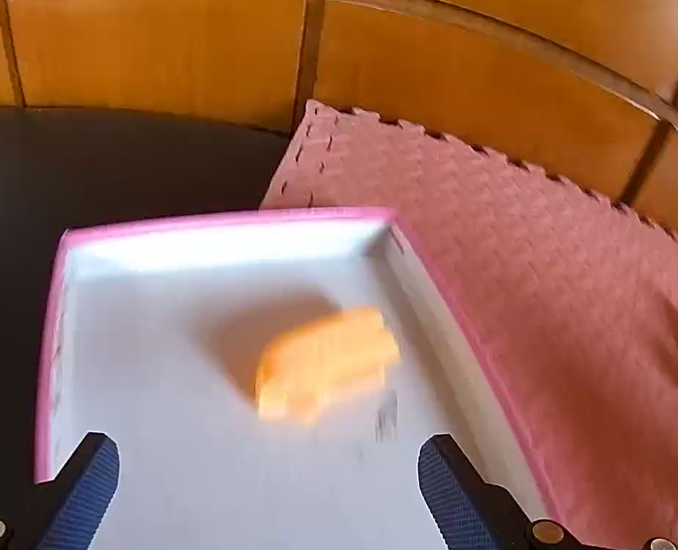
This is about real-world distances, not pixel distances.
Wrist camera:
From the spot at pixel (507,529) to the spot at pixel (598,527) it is 17.4 cm.
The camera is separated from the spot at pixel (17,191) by 31.7 cm.
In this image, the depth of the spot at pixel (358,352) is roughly 19.4 cm.
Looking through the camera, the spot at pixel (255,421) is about 18.2 cm away.
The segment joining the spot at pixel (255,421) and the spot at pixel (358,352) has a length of 5.4 cm.
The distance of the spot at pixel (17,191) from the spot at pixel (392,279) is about 32.5 cm.
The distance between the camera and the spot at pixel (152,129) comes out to 41.9 cm.
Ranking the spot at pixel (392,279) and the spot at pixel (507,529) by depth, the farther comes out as the spot at pixel (392,279).
